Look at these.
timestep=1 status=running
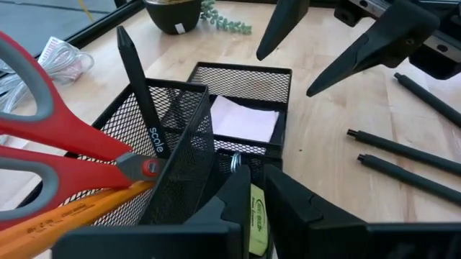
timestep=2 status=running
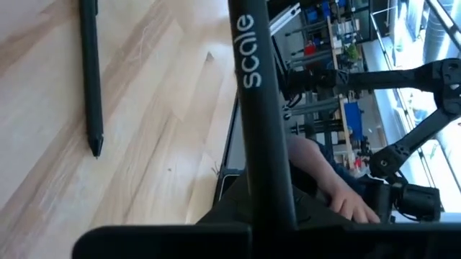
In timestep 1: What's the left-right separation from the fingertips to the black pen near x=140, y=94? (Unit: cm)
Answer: 6.7 left
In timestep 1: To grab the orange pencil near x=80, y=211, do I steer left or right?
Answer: left
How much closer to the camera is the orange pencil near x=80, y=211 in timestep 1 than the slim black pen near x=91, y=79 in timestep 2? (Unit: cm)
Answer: 6.5
